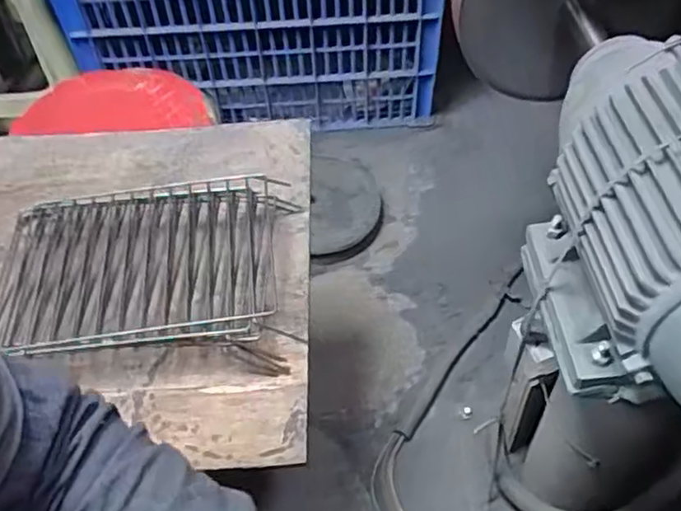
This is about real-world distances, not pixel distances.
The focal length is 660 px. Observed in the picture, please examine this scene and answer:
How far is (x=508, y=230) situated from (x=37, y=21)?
1.10m

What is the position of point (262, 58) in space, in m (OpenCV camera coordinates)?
(-0.177, -0.447, 1.504)

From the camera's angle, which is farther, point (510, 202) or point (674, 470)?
point (510, 202)

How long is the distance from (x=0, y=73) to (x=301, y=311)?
1.46m

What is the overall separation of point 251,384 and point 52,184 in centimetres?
40.0

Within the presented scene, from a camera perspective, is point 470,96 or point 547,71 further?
point 470,96

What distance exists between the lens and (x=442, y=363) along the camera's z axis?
1.19 m

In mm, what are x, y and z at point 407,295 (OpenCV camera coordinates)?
(133, 79, 1303)

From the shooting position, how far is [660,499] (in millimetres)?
877

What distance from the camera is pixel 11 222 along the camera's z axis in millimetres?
753

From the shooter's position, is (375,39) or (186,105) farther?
(375,39)

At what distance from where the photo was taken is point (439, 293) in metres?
1.30

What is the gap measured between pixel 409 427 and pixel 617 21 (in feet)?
2.31

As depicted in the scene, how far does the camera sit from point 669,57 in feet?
1.90

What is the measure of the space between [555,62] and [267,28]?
73.6 centimetres

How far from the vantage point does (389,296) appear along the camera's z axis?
1.31m

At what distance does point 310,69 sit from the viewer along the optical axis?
155.5cm

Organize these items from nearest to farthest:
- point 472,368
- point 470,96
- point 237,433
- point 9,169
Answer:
1. point 237,433
2. point 9,169
3. point 472,368
4. point 470,96

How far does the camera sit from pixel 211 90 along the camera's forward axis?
1.57 meters

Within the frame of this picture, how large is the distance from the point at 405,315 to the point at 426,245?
189mm

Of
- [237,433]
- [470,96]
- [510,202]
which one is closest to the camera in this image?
[237,433]

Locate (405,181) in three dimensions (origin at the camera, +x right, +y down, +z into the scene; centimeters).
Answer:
(15.0, -17.0, 151.3)

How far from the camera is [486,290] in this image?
1.28 meters
